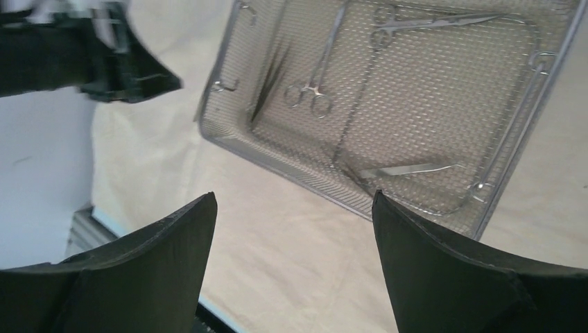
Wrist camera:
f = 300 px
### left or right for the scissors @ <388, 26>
Right.

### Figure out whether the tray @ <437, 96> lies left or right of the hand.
Right.

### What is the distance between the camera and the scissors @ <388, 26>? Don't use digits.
Thirty-five centimetres.

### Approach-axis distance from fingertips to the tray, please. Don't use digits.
Eighteen centimetres.

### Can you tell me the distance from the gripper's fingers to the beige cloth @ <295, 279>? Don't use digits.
Twenty-eight centimetres.

